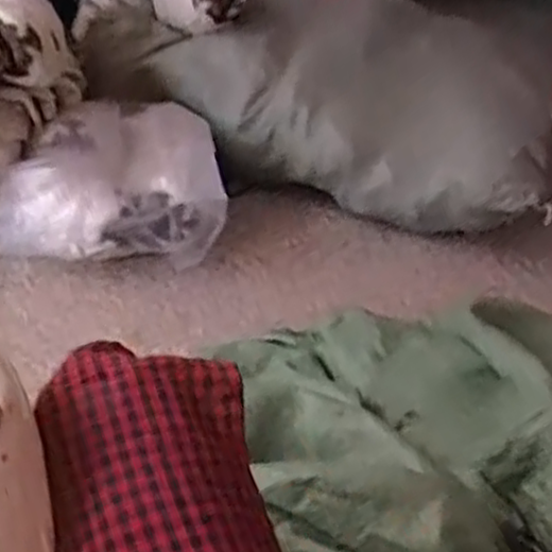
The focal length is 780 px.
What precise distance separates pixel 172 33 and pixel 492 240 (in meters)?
0.69

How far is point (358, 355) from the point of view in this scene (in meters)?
0.97

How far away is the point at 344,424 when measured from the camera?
0.77m

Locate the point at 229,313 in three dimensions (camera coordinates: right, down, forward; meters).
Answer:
(-0.072, 0.058, 1.208)

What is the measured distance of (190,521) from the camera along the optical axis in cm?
37.8

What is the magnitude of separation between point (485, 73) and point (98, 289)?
726 millimetres

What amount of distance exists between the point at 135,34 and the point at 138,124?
0.24m

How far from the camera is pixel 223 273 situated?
1276 mm

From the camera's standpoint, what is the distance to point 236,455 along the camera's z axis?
1.398ft

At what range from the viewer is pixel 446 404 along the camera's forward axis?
2.811 ft

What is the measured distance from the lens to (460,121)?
133.9 centimetres

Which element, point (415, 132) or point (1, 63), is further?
point (415, 132)

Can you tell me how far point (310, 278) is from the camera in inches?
52.11

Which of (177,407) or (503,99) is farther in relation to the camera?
(503,99)

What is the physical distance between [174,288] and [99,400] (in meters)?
0.80

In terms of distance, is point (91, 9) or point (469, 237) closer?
point (469, 237)

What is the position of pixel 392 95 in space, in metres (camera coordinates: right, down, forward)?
(0.205, -0.319, 1.419)

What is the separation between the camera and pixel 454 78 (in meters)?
1.36

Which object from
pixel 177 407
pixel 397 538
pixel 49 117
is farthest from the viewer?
pixel 49 117

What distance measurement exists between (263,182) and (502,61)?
442 mm

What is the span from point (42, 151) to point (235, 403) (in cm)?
90.8

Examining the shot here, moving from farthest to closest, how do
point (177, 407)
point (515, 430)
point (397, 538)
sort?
point (515, 430) → point (397, 538) → point (177, 407)

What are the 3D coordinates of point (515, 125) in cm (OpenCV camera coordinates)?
(38.3, -24.0, 129.4)
